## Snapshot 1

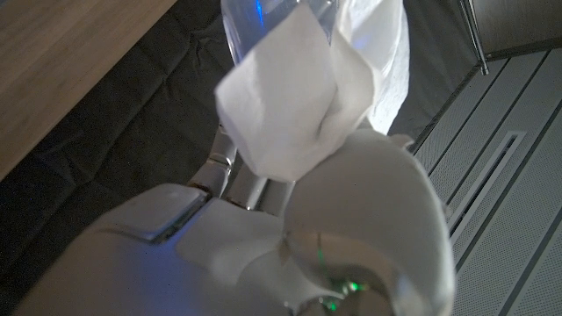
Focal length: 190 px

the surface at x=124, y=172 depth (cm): 45.7
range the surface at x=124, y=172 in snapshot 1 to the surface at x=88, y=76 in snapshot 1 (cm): 19.7
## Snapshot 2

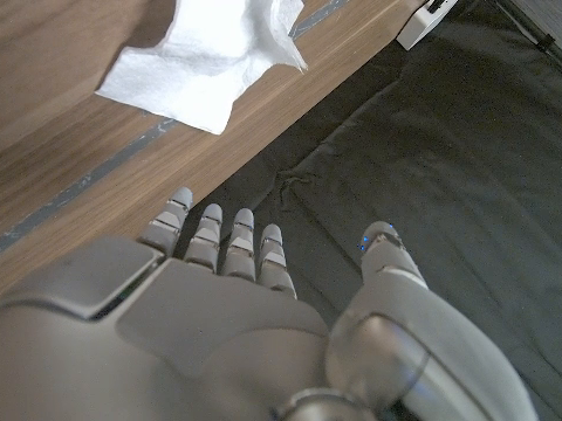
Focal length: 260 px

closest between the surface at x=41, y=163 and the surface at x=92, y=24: surface at x=92, y=24
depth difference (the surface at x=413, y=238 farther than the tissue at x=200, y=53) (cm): 37.5
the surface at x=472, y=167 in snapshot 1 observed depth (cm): 119.6
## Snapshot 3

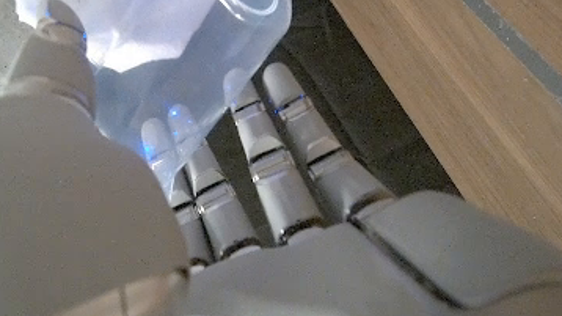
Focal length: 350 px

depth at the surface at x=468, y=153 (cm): 43.8
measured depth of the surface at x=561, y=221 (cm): 34.2
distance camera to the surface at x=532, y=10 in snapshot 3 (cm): 26.2
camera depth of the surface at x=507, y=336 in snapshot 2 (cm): 55.8
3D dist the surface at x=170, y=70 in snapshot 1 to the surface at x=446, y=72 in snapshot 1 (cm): 102.4
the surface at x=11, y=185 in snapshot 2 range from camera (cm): 15.8
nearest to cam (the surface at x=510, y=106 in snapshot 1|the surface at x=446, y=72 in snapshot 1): surface at x=446, y=72 in snapshot 1
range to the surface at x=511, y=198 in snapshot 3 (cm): 39.9
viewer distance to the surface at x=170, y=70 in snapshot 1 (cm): 45.2
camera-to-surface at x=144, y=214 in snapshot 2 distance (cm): 33.8
